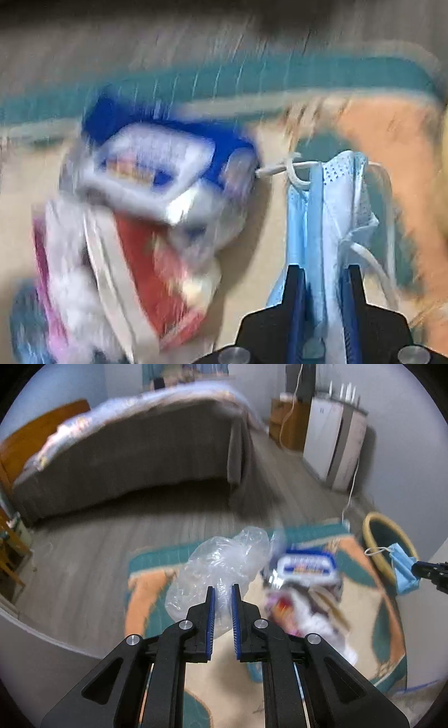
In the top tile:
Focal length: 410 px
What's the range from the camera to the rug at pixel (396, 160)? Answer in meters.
From the lens, the rug at pixel (396, 160) is about 0.268 m away.
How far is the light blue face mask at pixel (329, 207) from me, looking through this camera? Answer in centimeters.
The depth of the light blue face mask at pixel (329, 207) is 13.9 cm.
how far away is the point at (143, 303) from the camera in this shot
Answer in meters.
The depth of the point at (143, 303) is 0.233 m.
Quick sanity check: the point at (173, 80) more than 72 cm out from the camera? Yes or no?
no
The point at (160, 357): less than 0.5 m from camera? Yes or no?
yes
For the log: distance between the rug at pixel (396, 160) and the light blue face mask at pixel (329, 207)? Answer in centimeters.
A straight line from the rug at pixel (396, 160) to the light blue face mask at pixel (329, 207) would be 15.6 cm long.
